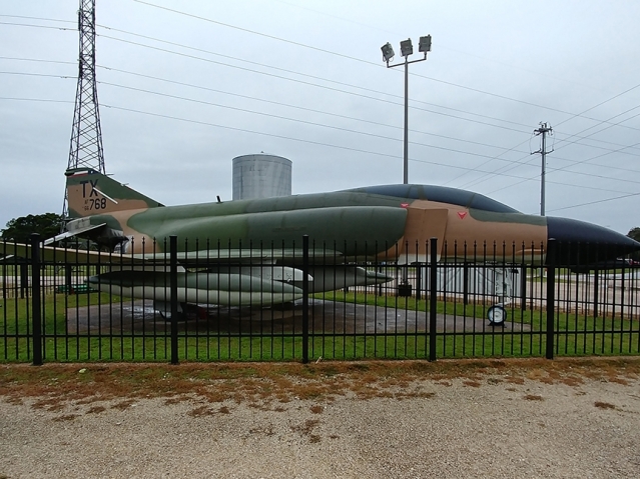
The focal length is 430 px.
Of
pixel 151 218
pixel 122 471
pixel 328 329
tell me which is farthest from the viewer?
pixel 151 218

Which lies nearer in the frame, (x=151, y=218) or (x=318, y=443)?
(x=318, y=443)

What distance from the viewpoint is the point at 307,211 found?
11.4 m

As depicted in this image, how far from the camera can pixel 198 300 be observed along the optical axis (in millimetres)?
9117

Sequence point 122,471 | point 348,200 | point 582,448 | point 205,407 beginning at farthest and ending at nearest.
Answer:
point 348,200
point 205,407
point 582,448
point 122,471

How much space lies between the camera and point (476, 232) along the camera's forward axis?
33.6 feet

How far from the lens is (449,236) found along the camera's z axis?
1036 cm

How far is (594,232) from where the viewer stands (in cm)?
999

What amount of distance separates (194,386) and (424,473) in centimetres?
315

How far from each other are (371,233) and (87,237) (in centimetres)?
949

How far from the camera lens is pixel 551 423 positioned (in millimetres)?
4539

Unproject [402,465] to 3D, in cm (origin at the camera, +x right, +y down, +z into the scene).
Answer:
(67, 185, 358)

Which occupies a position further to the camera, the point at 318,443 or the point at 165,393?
the point at 165,393

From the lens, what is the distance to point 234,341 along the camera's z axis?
8501 millimetres

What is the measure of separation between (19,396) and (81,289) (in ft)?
52.1

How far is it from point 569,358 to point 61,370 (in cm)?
777

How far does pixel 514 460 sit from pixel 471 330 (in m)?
6.15

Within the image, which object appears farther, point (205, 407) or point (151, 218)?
point (151, 218)

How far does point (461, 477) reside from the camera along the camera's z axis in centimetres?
342

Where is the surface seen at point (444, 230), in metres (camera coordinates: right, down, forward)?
(2.87, -0.21, 10.19)

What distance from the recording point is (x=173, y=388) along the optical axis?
5385 millimetres

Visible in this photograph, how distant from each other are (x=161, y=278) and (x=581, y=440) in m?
8.58

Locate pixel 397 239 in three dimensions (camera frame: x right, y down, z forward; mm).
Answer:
(1797, 1, 10258)
